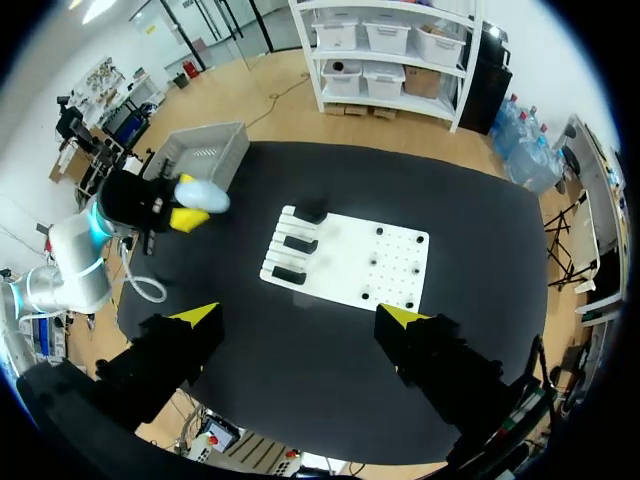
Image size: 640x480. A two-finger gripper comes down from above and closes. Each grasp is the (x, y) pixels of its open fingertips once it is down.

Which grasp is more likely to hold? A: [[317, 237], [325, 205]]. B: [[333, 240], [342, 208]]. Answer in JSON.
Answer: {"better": "A", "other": "misses"}

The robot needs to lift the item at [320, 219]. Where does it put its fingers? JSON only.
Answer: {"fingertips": [[304, 234], [317, 203]]}

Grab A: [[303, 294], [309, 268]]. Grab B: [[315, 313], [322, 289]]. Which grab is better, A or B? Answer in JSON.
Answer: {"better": "A", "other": "misses"}

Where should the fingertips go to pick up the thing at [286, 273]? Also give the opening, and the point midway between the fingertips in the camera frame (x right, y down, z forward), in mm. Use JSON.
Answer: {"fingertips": [[289, 288], [296, 266]], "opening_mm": 41, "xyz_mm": [-26, 80, 374]}

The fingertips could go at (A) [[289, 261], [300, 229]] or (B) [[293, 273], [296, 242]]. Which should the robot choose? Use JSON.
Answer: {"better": "A", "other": "finger_hits_object"}

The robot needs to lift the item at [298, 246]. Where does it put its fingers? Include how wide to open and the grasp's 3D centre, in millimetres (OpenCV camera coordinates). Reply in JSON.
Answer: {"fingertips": [[299, 257], [306, 237]], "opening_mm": 40, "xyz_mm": [-8, 26, 387]}

